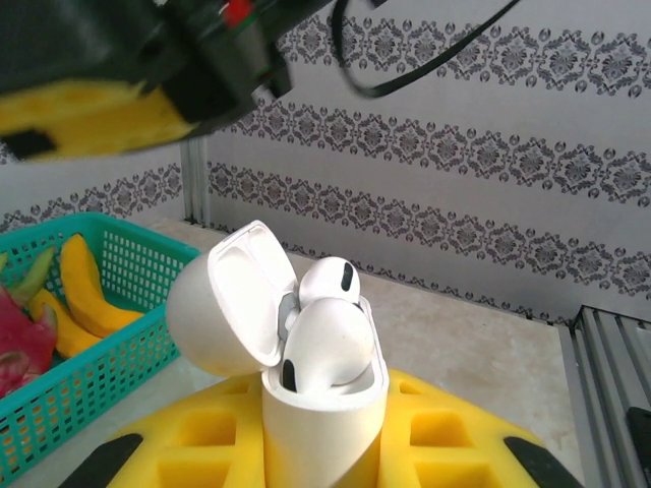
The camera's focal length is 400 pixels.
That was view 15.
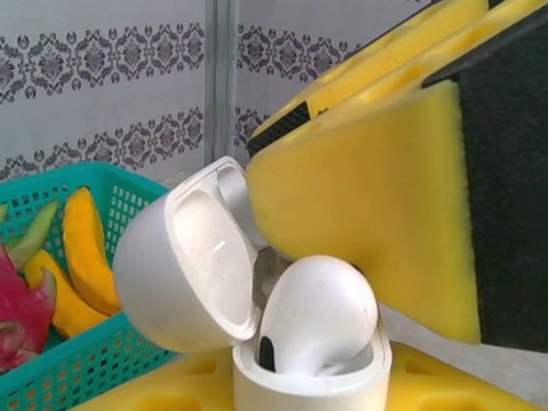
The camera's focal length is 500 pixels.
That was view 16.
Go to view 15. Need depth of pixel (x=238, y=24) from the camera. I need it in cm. Close to 9.5 cm.
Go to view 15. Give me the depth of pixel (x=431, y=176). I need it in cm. About 63.3 cm.
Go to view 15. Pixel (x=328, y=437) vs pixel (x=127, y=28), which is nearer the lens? Pixel (x=328, y=437), it seems.
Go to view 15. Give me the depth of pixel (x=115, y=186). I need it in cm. The camera is 66.4 cm from pixel (x=115, y=186).
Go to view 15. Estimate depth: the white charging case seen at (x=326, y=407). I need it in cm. I'd estimate 5.7 cm.
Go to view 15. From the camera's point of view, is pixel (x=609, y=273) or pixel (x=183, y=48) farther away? I'd go with pixel (x=609, y=273).
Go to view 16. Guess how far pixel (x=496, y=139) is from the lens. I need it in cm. 5.6 cm from the camera.
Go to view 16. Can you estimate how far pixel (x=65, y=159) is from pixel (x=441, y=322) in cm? About 64.7 cm.
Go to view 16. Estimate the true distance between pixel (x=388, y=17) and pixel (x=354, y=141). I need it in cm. roughly 63.6 cm
